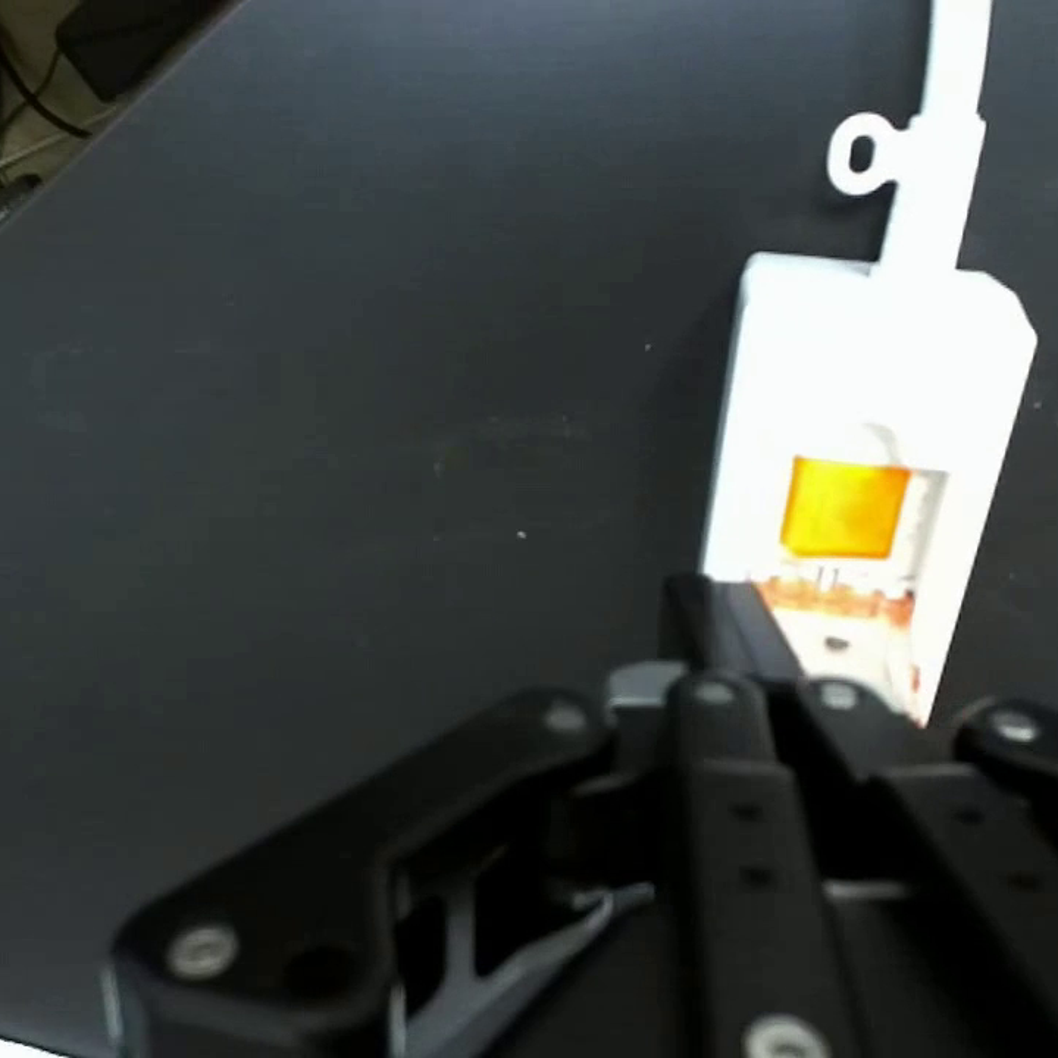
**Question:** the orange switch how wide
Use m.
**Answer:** 0.021 m

